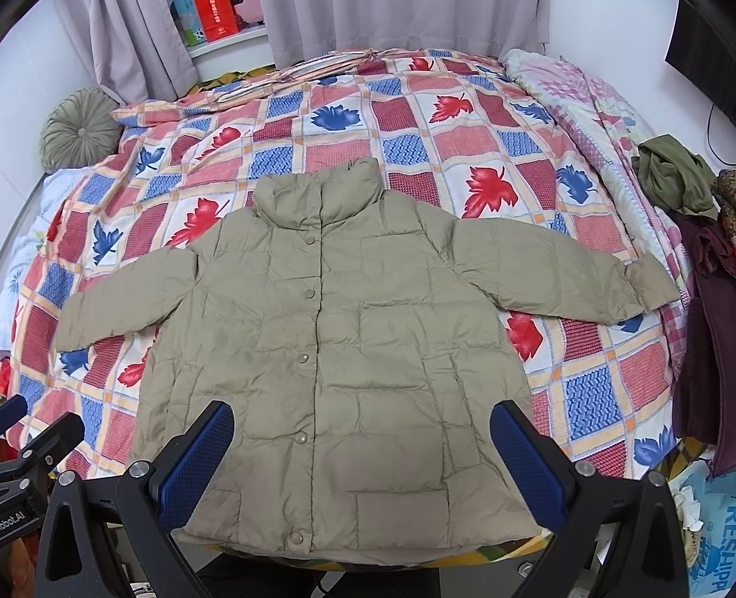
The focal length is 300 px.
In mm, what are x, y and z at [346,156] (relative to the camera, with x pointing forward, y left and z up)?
(607, 45, 310)

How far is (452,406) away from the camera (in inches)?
13.43

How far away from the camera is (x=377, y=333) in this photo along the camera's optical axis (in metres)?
0.40

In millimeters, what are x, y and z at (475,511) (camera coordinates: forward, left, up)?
(262, -122, -234)

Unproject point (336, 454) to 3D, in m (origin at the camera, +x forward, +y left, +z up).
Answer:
(0.314, 0.035, -0.177)

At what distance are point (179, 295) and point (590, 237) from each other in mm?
767

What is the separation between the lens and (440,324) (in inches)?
15.60

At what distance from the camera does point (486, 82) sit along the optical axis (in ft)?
2.28

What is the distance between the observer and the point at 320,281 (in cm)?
45.2

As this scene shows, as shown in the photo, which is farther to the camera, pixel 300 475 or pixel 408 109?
pixel 408 109

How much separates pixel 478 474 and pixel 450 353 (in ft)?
0.52

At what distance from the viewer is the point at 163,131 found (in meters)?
0.68

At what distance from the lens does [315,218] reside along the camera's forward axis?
19.59 inches

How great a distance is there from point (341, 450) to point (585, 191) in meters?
0.70

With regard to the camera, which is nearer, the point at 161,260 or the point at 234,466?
the point at 234,466

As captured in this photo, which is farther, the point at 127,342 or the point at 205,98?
the point at 205,98

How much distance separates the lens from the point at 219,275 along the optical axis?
464mm

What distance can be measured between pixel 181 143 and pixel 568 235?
944 millimetres

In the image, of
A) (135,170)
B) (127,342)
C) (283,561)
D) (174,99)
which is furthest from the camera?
(174,99)

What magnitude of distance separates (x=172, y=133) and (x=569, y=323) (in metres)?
1.06

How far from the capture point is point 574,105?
0.59 m

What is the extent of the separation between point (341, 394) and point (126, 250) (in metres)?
0.59

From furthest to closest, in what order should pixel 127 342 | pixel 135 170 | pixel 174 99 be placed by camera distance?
pixel 174 99
pixel 135 170
pixel 127 342
